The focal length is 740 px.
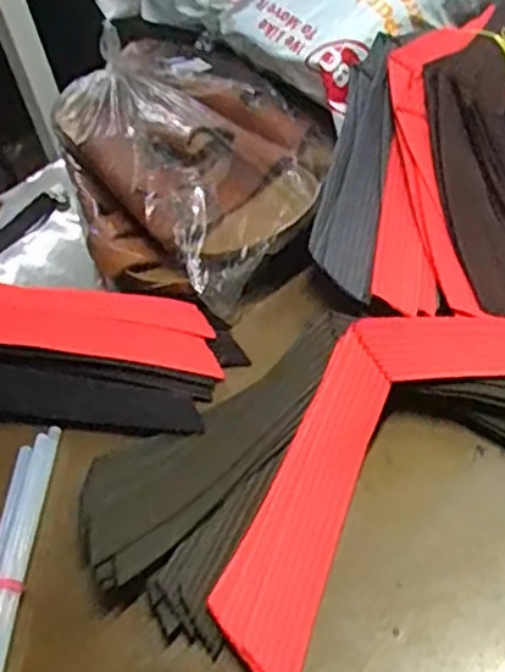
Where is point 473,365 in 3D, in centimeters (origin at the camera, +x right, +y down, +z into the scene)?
(14.0, 1.8, 45.9)

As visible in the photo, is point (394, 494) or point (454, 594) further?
point (394, 494)

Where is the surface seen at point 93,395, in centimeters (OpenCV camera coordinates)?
(-10.8, 4.1, 51.9)

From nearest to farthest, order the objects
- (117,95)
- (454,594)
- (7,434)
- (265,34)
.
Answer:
(454,594), (7,434), (265,34), (117,95)

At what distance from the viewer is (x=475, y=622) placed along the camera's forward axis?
1.233ft

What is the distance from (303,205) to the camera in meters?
0.550

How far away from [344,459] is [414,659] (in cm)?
12.1

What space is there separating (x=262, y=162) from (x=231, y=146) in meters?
0.029

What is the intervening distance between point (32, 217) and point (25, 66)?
2.998 ft

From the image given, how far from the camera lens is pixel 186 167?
585 mm

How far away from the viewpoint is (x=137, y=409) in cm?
51.3

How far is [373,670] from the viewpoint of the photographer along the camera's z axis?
366mm

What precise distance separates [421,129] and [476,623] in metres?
0.338

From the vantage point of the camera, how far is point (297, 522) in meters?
0.420

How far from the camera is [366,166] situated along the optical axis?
542mm

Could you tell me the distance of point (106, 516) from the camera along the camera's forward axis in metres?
0.432

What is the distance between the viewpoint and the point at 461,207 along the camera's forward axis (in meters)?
0.519

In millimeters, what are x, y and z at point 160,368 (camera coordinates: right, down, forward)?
(-63, 23, 520)

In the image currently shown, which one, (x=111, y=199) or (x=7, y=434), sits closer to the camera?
(x=7, y=434)

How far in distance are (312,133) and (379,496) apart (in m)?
0.296

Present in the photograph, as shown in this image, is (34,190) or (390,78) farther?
(34,190)

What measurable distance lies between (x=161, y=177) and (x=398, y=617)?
37.0 centimetres

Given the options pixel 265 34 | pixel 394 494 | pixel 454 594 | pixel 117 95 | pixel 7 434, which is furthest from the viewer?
pixel 117 95
